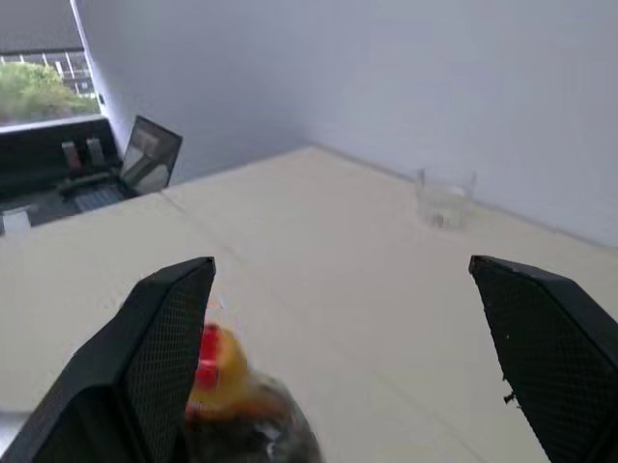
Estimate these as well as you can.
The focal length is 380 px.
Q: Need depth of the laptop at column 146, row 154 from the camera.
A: 96.9 centimeters
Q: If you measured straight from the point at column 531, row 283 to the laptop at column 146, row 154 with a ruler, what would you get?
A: 102.1 centimeters
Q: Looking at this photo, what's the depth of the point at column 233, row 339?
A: 15.6 centimeters
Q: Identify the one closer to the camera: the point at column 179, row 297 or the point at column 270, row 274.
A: The point at column 179, row 297
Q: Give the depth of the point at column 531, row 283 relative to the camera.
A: 7.7 centimeters
